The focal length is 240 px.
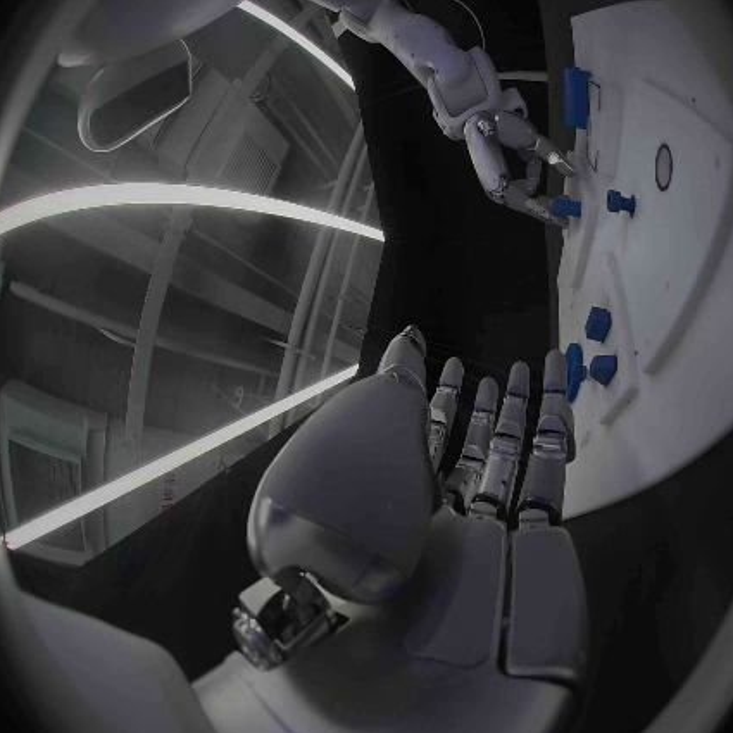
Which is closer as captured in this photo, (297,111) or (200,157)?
(200,157)

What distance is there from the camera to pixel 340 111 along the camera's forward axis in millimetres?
2355

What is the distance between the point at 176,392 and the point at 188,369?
219 millimetres

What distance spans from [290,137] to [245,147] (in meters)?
0.62

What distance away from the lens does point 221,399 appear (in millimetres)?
2272

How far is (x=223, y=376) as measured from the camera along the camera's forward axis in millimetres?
2244

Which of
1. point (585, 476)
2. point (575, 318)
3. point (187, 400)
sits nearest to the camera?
point (585, 476)

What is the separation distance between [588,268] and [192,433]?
288.8cm

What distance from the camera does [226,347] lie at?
2.11m

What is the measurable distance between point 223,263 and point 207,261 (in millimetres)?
153

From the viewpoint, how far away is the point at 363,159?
228.9 centimetres

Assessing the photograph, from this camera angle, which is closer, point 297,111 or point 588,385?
point 588,385

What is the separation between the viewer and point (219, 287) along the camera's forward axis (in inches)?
68.81

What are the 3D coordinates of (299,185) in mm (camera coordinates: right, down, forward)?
(-790, -1638, 2330)

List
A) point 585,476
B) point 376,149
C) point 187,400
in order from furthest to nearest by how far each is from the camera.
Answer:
point 187,400, point 376,149, point 585,476

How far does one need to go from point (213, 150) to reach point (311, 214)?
1090 millimetres

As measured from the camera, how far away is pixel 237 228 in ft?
6.38

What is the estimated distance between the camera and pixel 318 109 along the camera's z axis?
2.18m

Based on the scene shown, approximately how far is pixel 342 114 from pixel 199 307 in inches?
100.24

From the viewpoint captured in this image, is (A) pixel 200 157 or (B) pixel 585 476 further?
(A) pixel 200 157

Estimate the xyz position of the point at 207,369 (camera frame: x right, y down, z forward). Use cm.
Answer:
(-162.1, 3.6, 211.6)

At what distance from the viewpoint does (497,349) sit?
1.16 m

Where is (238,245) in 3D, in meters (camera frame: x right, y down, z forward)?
(-1.249, -0.922, 1.996)
